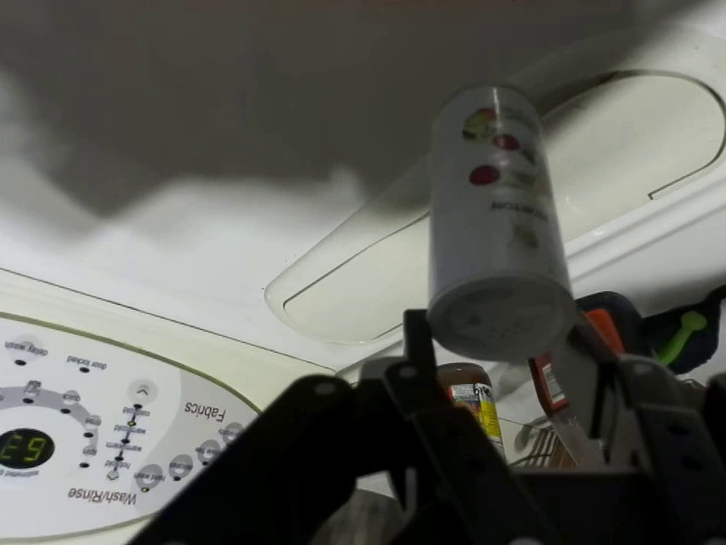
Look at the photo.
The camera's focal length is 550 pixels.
1. Is the distance from the camera to the control panel @ (x=42, y=439) smaller than the distance from the camera to the white bottle @ (x=494, y=197)? Yes or no?
No
2. dist pixel (x=414, y=351) to pixel (x=160, y=278)? (Unit: inches) No need to be exact.
The distance separating pixel (x=414, y=351) and pixel (x=160, y=278) is roughly 11 in.
3. Does pixel (x=414, y=351) fall at a range of less than 2.7 in from the camera? Yes or no?
No
